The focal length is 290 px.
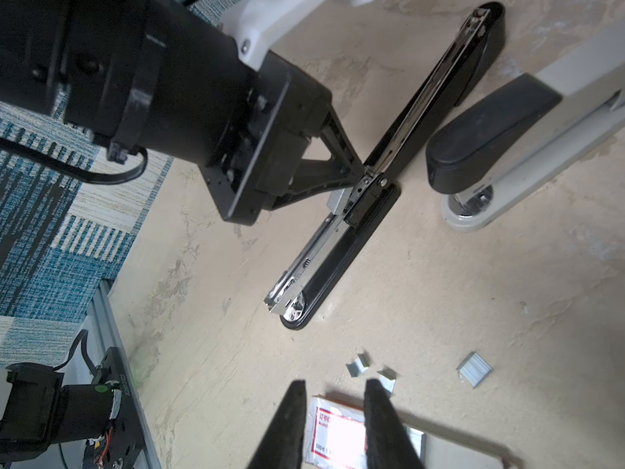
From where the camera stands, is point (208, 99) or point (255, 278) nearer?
point (208, 99)

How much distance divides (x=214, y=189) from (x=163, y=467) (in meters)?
0.34

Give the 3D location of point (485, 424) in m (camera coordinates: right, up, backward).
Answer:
(0.097, -0.099, -0.151)

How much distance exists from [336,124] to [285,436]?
0.456ft

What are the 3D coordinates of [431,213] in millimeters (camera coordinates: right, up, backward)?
(91, 15, -209)

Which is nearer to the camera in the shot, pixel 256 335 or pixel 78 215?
pixel 256 335

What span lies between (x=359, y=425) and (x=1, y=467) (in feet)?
2.90

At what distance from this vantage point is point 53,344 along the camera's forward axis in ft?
2.13

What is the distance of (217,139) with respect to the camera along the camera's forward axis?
0.13m

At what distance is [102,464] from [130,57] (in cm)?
49.4

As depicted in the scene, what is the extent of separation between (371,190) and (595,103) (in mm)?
138

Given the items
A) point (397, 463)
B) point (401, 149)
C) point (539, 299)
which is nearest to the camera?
point (397, 463)

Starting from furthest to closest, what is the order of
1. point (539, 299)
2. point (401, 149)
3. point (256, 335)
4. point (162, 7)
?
point (256, 335) → point (401, 149) → point (539, 299) → point (162, 7)

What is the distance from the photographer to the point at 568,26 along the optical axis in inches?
7.27

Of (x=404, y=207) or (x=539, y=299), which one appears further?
(x=404, y=207)

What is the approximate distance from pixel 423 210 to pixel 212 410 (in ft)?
0.92

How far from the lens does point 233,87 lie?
0.12 meters

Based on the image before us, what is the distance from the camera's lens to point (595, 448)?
4.81 inches

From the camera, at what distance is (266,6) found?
0.399 feet

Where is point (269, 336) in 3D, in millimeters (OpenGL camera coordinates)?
(-41, -93, -282)

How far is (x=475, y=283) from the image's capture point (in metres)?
0.18

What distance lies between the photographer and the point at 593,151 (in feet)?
0.51

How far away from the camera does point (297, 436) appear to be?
2.79 inches
